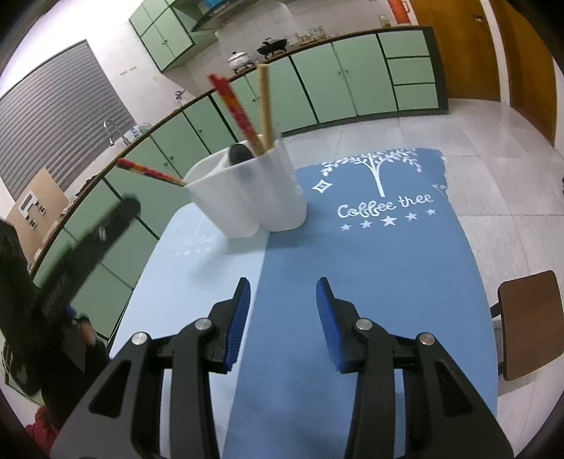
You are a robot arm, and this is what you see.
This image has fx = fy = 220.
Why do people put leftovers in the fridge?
The cold slows the growth of germs, so the food keeps longer.
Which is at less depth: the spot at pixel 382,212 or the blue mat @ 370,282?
The blue mat @ 370,282
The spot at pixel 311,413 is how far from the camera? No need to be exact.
14 cm
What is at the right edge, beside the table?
It is a brown chair.
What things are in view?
A white holder with long items in it, a blue table surface with white designs, green cabinets, a brown chair and black gripper fingers are in view.
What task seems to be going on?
A gripper seems to be handling long, thin items around a white holder on a table.
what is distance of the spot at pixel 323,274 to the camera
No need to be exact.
24 cm
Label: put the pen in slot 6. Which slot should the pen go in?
Slot 6.
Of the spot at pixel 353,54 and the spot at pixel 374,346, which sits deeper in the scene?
The spot at pixel 353,54
